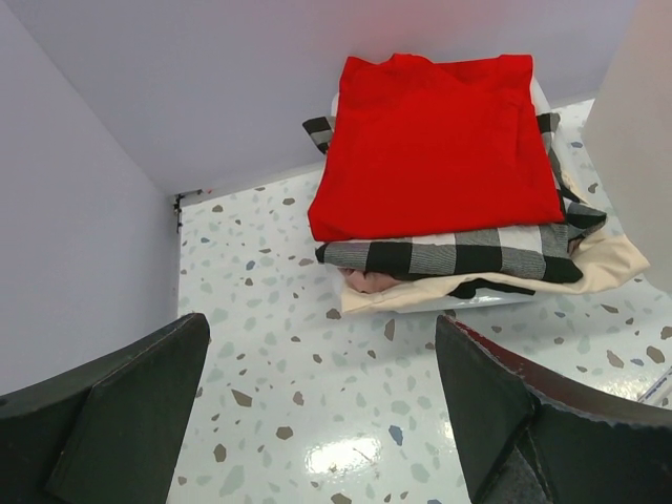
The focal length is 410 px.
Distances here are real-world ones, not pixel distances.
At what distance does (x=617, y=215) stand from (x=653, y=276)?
0.091 m

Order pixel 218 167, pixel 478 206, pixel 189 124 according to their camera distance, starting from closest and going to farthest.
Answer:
1. pixel 478 206
2. pixel 189 124
3. pixel 218 167

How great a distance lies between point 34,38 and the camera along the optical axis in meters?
0.458

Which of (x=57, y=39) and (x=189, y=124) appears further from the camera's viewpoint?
(x=189, y=124)

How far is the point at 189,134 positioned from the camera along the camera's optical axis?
600 millimetres

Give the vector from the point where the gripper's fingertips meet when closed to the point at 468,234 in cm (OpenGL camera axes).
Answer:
(12.4, 4.3, -22.8)

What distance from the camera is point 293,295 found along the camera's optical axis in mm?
539

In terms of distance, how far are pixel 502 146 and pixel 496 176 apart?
0.068 metres

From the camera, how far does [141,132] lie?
0.583m

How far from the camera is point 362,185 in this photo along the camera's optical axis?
0.450 m

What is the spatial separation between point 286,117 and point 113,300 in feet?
1.121

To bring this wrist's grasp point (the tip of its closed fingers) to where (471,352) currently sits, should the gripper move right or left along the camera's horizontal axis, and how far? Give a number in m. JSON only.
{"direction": "right", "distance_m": 0.042}

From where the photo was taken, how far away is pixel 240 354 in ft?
1.672

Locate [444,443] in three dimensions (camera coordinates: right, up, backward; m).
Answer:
(0.105, -0.194, -0.418)

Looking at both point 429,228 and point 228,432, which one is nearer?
point 429,228

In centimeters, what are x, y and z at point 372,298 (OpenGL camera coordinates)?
(2.7, -4.0, -37.6)

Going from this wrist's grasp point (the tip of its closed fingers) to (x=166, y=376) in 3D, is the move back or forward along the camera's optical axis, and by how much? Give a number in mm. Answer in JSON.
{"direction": "back", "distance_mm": 37}

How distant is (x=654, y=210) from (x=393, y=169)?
0.285 m

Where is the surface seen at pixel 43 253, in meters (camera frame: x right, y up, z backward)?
(-0.299, 0.002, -0.404)

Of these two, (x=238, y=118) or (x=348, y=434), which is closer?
(x=348, y=434)

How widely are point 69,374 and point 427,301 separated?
0.314 m

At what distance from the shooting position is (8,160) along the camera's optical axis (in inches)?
15.30

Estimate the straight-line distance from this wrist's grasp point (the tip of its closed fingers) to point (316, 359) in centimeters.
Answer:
35.6

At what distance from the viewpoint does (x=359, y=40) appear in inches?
20.65

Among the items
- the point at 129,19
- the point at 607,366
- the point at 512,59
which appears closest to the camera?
the point at 607,366

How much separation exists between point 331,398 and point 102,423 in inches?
15.92

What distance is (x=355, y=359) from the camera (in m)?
0.480
